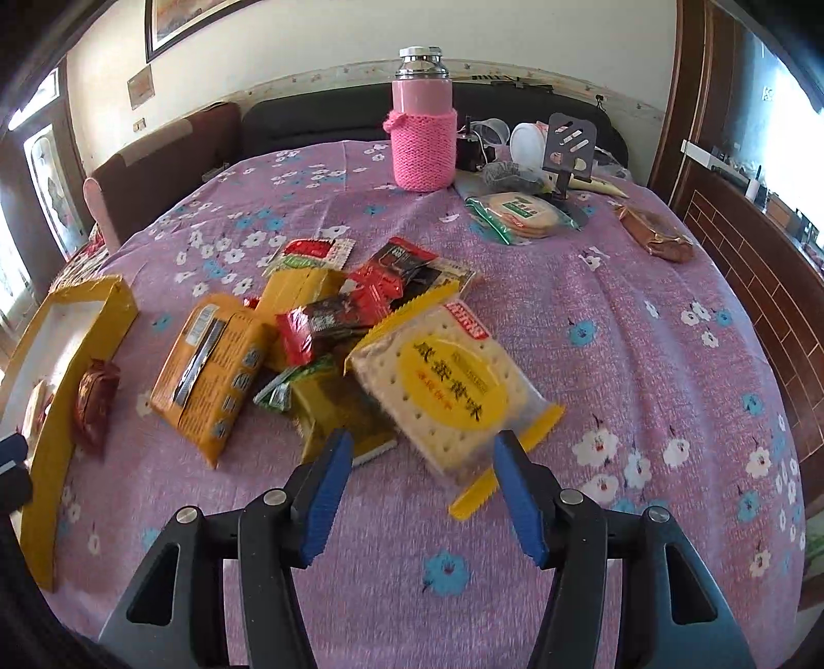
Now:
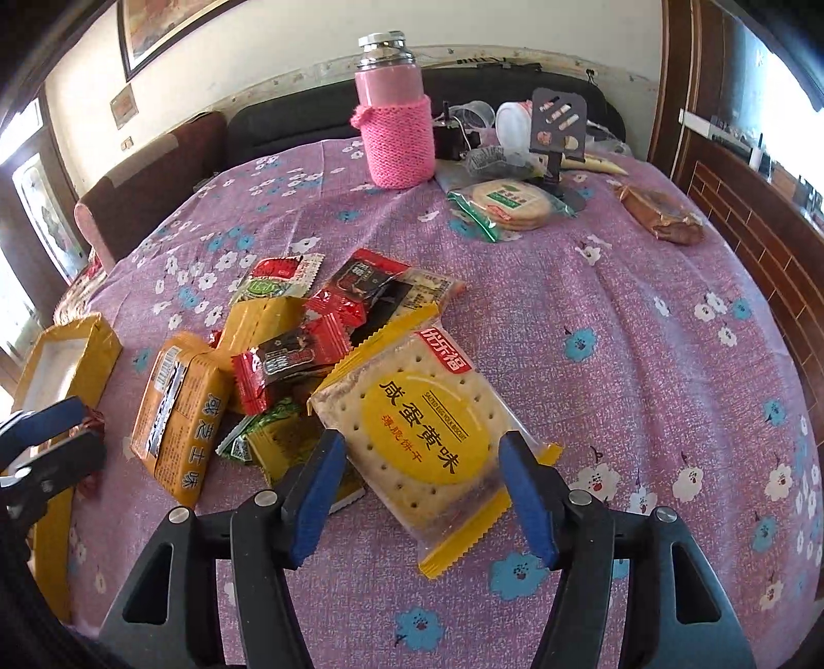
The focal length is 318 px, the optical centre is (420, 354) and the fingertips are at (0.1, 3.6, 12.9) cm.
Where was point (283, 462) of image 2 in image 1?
[328, 408]
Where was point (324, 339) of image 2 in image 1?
[367, 305]
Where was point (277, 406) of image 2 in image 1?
[320, 360]
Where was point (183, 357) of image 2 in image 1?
[221, 313]
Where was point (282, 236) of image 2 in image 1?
[313, 221]
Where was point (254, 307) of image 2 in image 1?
[297, 275]
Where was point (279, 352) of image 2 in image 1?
[326, 312]
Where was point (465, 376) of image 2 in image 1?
[484, 342]
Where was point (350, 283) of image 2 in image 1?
[390, 262]
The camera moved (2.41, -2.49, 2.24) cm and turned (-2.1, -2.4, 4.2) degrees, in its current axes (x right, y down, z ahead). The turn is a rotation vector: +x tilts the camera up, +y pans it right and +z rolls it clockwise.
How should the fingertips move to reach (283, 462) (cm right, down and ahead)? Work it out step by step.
Same point in image 1: (328, 408)
Lens distortion: too large to triangulate
Estimated depth ~ 12.3 cm
Right of the camera ~ -5.9 cm
Down from the camera ~ 4.7 cm
From the fingertips = (right, down, depth) - fingertips = (-5.9, 4.7, 12.3) - (0.1, 3.6, 12.9) = (-6.0, 1.1, -0.6) cm
If I closed now, would that point be between the fingertips? no
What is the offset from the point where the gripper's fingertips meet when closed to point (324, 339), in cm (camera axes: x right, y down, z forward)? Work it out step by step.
Same point in image 1: (367, 305)
Lens distortion: small
Without the rotation = (367, 305) rotated by (2.1, 2.4, -4.2) degrees = (376, 297)
Shift in x = 376 - 324 = 52 px
Pixels from centre = 376 - 420 = -44 px
Depth = (focal length * move right - pixels from centre * move ahead) / shift = (318 * 2.41 - (-44) * 2.24) / 52 = (766.38 - (-98.56)) / 52 = 864.94 / 52 = 16.6 cm
Right of the camera ~ -5.2 cm
Down from the camera ~ -0.8 cm
From the fingertips = (right, down, depth) - fingertips = (-5.2, -0.8, 16.6) - (0.1, 3.6, 12.9) = (-5.3, -4.4, 3.7) cm
If I closed now, would that point be between the fingertips? no
